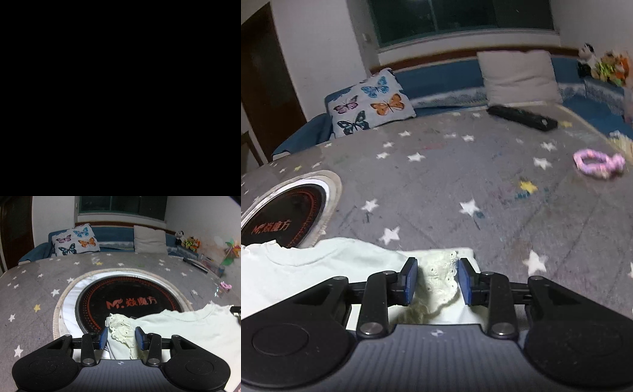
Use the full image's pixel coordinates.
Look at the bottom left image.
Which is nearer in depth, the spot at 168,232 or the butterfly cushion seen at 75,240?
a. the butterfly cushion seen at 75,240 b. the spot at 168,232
a
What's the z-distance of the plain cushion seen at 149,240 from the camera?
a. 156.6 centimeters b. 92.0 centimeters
a
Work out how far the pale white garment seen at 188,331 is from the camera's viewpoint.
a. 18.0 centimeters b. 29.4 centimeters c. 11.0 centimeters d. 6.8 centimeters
a
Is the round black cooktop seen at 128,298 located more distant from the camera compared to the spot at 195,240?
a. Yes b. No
b
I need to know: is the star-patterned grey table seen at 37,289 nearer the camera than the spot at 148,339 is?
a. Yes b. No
b
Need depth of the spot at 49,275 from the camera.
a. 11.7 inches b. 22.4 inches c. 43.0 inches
a
